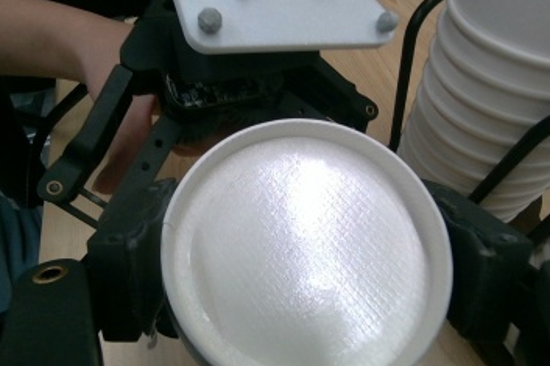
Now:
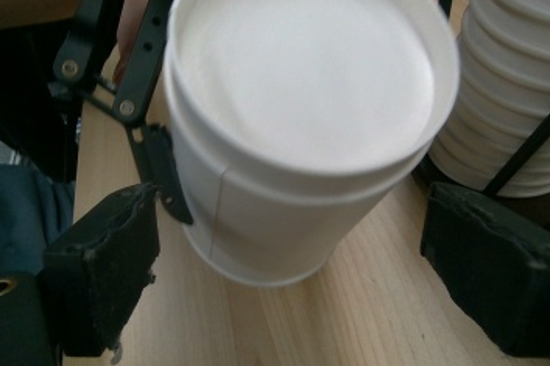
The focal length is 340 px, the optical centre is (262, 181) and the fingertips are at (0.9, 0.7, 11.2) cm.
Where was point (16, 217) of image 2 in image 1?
out of view
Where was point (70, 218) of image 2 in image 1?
[37, 249]
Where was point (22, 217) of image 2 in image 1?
out of view
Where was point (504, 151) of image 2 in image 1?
[473, 178]
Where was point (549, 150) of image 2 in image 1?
[514, 177]
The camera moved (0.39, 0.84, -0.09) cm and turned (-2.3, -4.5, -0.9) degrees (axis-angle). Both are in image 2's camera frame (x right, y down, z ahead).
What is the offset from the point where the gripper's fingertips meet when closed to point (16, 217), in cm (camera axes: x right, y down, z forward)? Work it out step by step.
Same point in image 1: out of view, so can't triangulate
Estimated depth: about 26.7 cm
Right of the camera: about -19.6 cm
Down from the camera: about 2.8 cm
From the fingertips = (right, down, depth) - fingertips = (-19.6, 2.8, 26.7) - (0.9, 0.7, 11.2) = (-20.5, 2.1, 15.5) cm
Between the fingers? no
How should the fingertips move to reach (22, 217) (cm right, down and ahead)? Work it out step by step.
Same point in image 1: out of view, so can't triangulate
Estimated depth: about 26.6 cm
Right of the camera: about -19.0 cm
Down from the camera: about 2.8 cm
From the fingertips = (right, down, depth) - fingertips = (-19.0, 2.8, 26.6) - (0.9, 0.7, 11.2) = (-19.9, 2.1, 15.4) cm
Between the fingers? no
